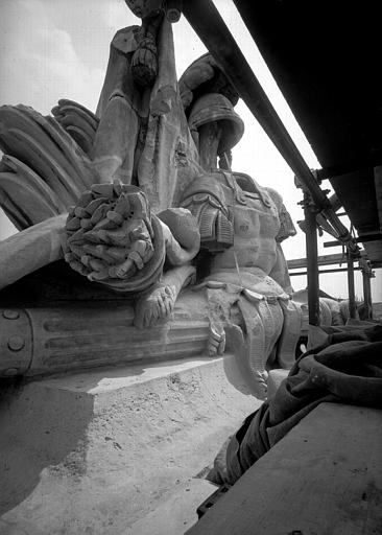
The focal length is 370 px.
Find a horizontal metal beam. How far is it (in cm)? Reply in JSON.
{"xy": [324, 271], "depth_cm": 297.1}
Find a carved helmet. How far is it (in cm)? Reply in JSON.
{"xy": [217, 114], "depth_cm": 223.0}
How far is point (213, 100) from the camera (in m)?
2.29
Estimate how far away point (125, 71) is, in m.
1.69
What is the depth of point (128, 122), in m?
1.63
